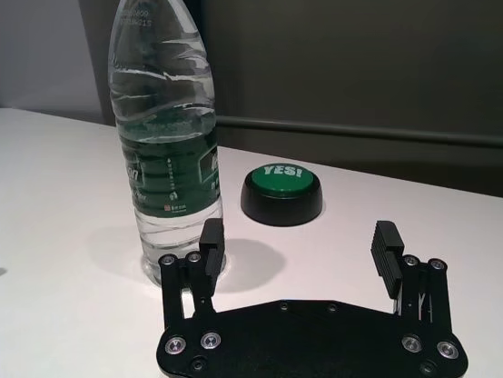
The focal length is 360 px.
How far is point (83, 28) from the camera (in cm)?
57.0
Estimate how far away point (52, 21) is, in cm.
57.5
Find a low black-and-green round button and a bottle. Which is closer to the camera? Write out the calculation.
Low black-and-green round button: at (282, 193), depth ~ 34.6 cm
Bottle: at (159, 72), depth ~ 19.7 cm
Depths: 19.7 < 34.6
Answer: bottle
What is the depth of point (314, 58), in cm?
86.5
